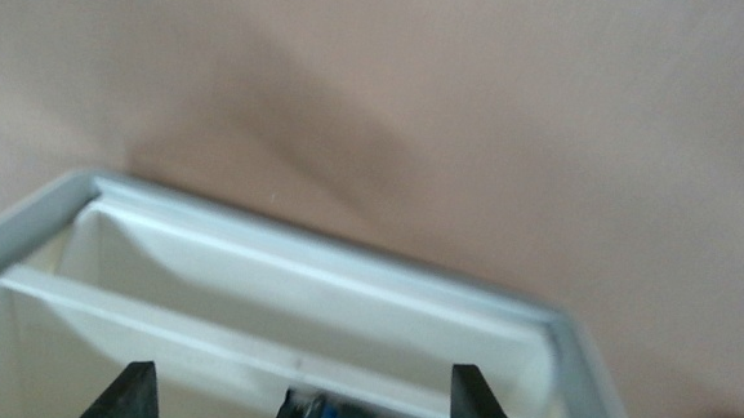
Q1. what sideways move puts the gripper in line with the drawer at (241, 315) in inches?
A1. Probably 1.6 inches to the left.

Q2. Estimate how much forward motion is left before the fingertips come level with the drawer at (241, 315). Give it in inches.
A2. The drawer at (241, 315) is 4.3 inches ahead.

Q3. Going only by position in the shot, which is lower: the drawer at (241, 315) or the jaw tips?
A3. The jaw tips are lower in the shot.

